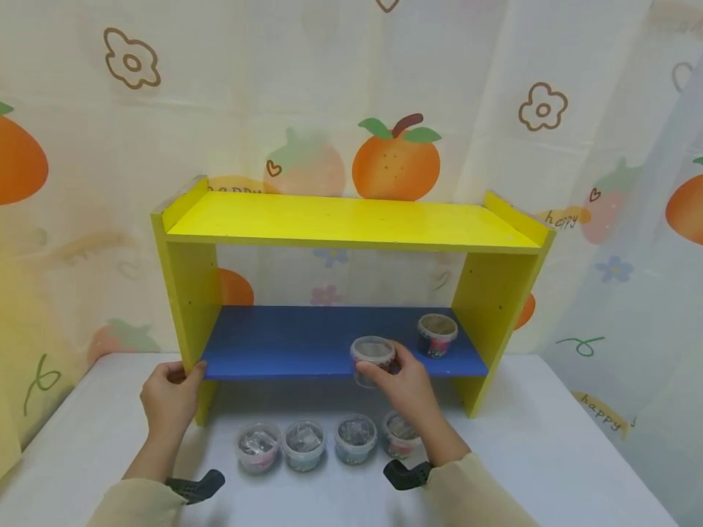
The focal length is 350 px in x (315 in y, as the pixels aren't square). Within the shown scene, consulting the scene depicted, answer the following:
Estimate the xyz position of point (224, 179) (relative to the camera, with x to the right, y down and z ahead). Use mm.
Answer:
(-213, -157, 598)

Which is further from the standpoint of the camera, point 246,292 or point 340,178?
point 246,292

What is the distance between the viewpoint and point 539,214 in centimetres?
64.2

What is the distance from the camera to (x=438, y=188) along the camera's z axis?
638mm

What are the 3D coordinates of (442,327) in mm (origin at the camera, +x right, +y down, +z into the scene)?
(159, 124, 615)

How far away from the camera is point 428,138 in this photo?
0.578m

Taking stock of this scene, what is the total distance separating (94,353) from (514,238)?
84.3 cm

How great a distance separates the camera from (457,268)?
73.6 cm

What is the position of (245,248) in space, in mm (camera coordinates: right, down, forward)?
(-199, -31, 668)

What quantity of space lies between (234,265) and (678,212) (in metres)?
0.826

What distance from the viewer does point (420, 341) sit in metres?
0.641

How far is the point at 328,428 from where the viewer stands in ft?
1.884

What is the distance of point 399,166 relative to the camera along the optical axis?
0.610 m

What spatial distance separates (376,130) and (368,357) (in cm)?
39.8

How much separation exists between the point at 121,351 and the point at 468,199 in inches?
31.88

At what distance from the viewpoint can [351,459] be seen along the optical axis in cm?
56.5

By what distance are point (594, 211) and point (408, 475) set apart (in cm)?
63.0

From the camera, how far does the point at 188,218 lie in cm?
47.5

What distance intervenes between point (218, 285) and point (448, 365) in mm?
452

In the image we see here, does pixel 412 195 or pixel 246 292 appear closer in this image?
pixel 412 195
